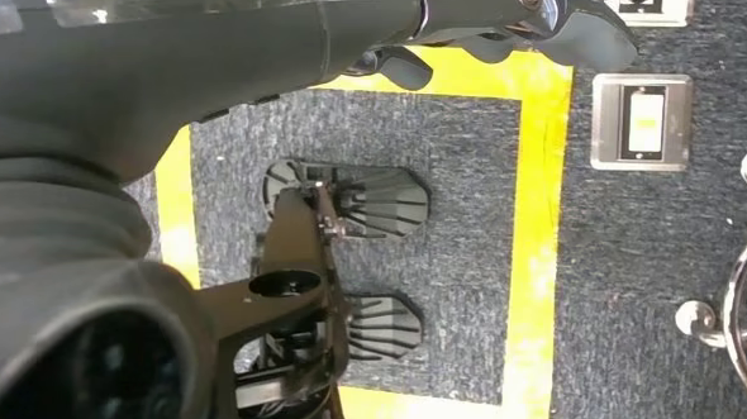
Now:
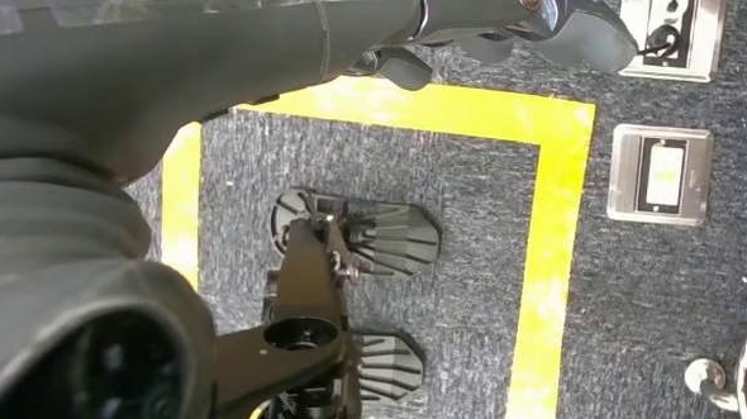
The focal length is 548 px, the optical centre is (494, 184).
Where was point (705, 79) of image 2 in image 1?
[681, 23]
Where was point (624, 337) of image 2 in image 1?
[615, 284]
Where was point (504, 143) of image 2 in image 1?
[486, 100]
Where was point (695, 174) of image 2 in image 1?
[676, 119]
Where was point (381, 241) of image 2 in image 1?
[371, 204]
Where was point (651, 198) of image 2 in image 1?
[634, 145]
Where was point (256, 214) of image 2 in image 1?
[248, 187]
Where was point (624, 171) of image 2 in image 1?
[606, 121]
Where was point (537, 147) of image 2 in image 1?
[519, 102]
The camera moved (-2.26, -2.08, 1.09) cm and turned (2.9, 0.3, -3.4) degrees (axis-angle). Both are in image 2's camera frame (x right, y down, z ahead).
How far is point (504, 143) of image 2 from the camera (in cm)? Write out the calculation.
Same point in image 1: (486, 100)
Lens distortion: small
With the camera's turn undone = (486, 100) rotated by (-2.9, -0.3, 3.4) degrees = (487, 128)
Disparity in x = 487 - 504 = -17 px
Pixels from centre = 487 - 494 = -7 px
Depth = (focal length · move right - pixels from centre · move ahead) / disparity = (548 · (-2.26) - (-7) · 1.09) / (-17) = (-1238.48 - (-7.63)) / (-17) = -1230.85 / (-17) = 72.4 cm
